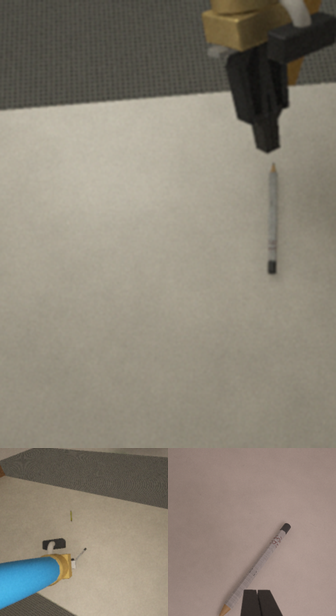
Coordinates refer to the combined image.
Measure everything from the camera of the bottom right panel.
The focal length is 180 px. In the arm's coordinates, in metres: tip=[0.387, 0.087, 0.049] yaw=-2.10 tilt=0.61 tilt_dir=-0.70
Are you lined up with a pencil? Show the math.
Pencil: pixel (253, 571)
Where the gripper would land if it went straight down: (242, 612)
Error right in the picture ≈ 0.010 m
Error up in the picture ≈ 0.039 m
Picture right, in the arm's axes = (cos(yaw), sin(yaw)) = (cos(-2.10), sin(-2.10)) = (-0.505, -0.863)
Picture up, in the arm's axes = (-sin(yaw), cos(yaw)) = (0.863, -0.505)
Move = error right × picture right + error up × picture up = 0.010 × (-0.505, -0.863) + 0.039 × (0.863, -0.505) = (0.029, -0.028) m
Goal = tip + move = (0.387, 0.087) + (0.029, -0.028) = (0.416, 0.059) m
Distance to move = √(0.029² + (-0.028)²) = 0.040 m
Lined up (within 0.02 m)? 0.040 ≥ 0.02, so no
